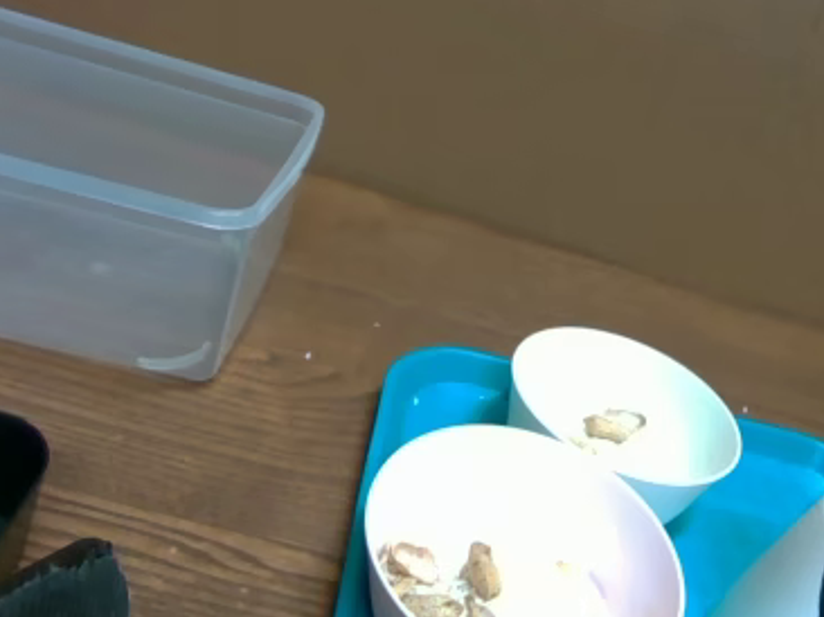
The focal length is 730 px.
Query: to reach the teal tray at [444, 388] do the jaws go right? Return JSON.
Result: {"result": false}
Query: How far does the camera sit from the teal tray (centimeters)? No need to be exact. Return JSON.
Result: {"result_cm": 40}
